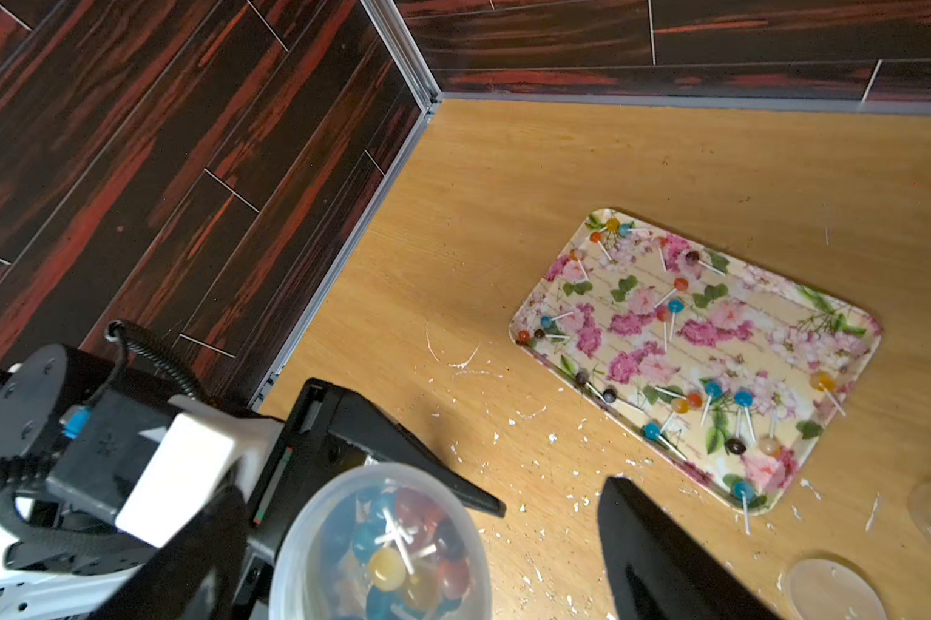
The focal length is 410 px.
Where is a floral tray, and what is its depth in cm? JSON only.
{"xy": [860, 321], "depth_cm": 38.1}
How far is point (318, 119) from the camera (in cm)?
74.6
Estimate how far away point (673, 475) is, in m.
0.402
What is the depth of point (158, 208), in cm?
59.1
